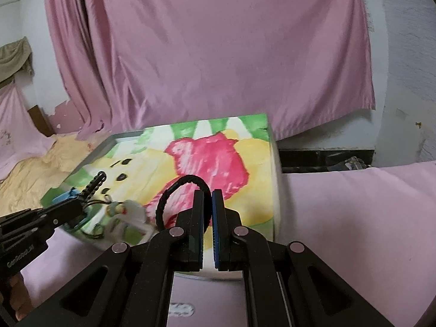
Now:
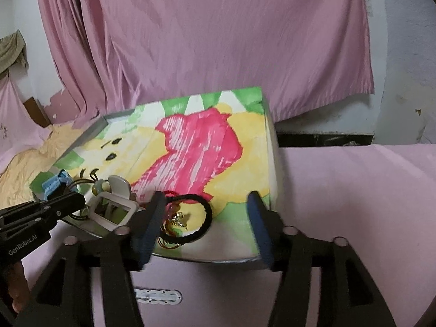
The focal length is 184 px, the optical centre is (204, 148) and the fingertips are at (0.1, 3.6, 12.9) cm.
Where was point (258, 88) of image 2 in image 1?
[263, 114]
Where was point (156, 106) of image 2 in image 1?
[165, 128]
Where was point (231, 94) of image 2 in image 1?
[238, 120]
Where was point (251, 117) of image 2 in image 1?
[257, 144]
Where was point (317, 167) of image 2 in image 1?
[317, 192]
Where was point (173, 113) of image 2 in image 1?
[182, 137]
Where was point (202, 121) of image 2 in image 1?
[210, 146]
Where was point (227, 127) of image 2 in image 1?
[234, 153]
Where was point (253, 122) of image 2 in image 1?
[258, 149]
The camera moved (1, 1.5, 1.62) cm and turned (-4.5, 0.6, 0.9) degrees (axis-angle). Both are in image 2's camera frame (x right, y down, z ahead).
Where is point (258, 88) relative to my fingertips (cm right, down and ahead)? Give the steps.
Match in image 1: (263, 114)
Lens distortion: too large to triangulate
Depth by eye ≈ 27.1 cm
Right of the camera ≈ 8.6 cm
Down from the camera ≈ -9.5 cm
Offset = (right, down, depth) - fingertips = (8.6, -9.5, 27.1) - (0.1, 3.6, 12.9) = (8.5, -13.1, 14.2) cm
Is that point where the fingertips would close? no
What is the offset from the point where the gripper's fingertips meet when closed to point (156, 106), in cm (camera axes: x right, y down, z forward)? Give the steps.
Match in image 1: (165, 128)
Lens distortion: small
Corrected for the turn = (165, 128) rotated by (4.5, -0.6, -0.9) degrees = (162, 114)
Shift in y = 114 - 106 = 8 px, too small to triangulate
Depth by eye ≈ 32.8 cm
Right of the camera ≈ -8.8 cm
Down from the camera ≈ -7.9 cm
Offset = (right, down, depth) - fingertips = (-8.8, -7.9, 32.8) - (0.1, 3.6, 12.9) = (-8.9, -11.5, 19.9) cm
Is that point where the fingertips would close? no
